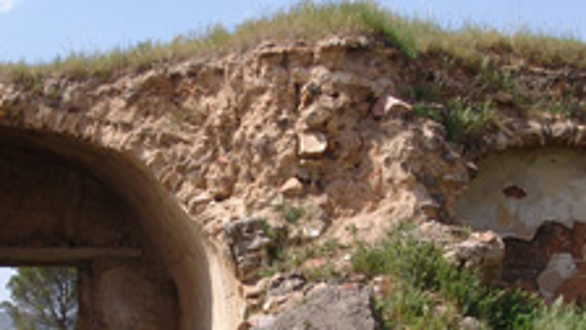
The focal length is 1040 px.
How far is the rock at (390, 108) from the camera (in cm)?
911.7
